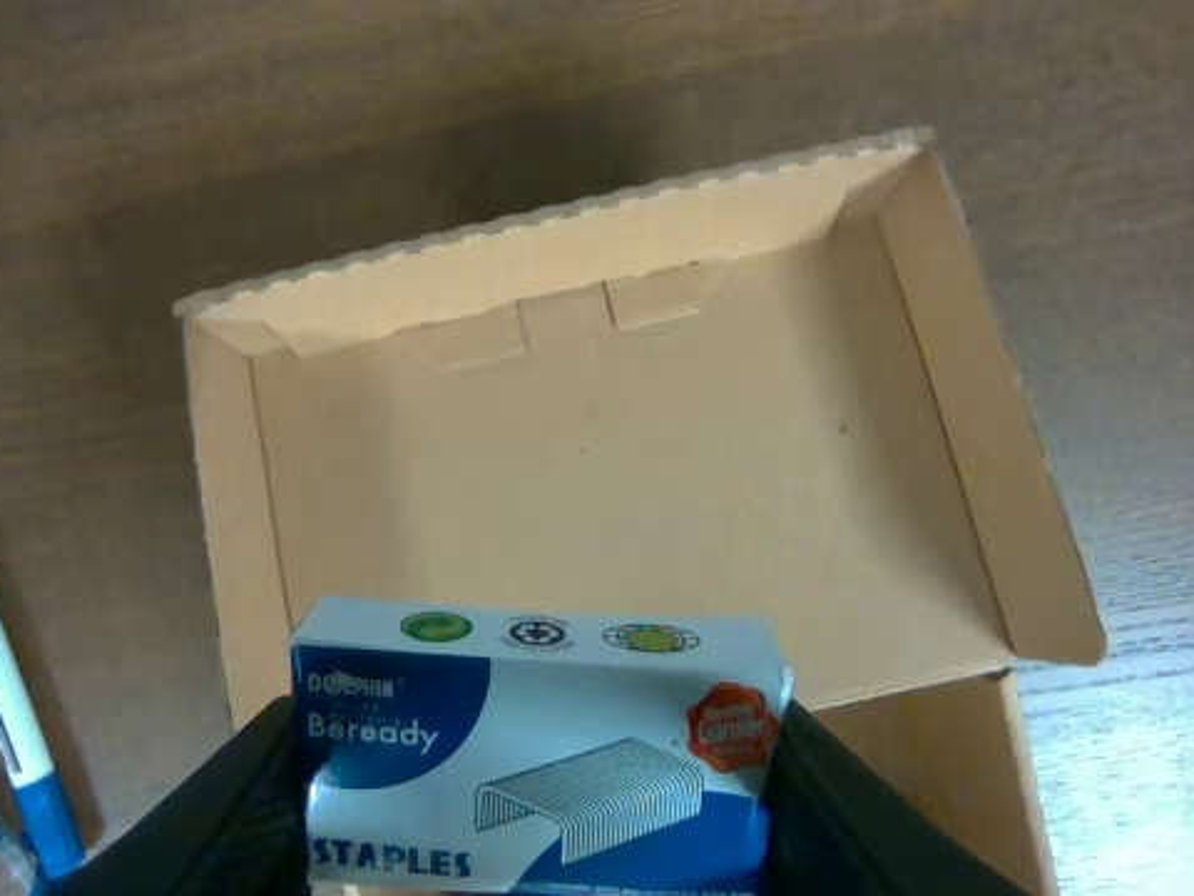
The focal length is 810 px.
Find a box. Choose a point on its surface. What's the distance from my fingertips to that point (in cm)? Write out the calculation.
Where the fingertips would meet: pixel (533, 736), depth ~ 9.5 cm
Box: pixel (536, 745), depth ~ 8.1 cm
Ahead = object depth - fingertip depth = 8.1 - 9.5 = -1.4 cm
Right of the fingertips ~ 0.0 cm
Down from the fingertips ~ -0.4 cm
Straight-line distance = sqrt(ahead**2 + right**2 + down**2) = sqrt((-1.4)**2 + 0.0**2 + (-0.4)**2) = 1.5 cm
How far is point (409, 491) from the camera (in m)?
0.232
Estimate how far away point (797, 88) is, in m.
0.307
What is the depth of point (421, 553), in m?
0.229
